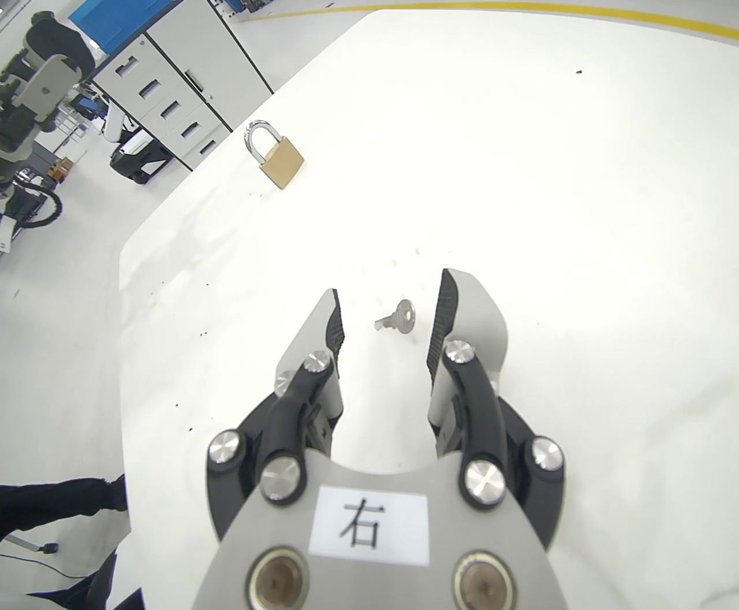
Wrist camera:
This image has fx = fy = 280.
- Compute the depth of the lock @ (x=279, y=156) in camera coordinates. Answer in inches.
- 11.2 inches
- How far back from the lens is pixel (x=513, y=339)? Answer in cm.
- 13.6 centimeters
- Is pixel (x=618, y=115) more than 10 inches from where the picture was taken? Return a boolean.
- false
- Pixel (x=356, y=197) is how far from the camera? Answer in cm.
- 23.4 centimeters
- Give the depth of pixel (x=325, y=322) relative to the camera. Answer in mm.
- 99 millimeters
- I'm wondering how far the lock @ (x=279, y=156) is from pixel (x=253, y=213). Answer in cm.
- 6.6 centimeters
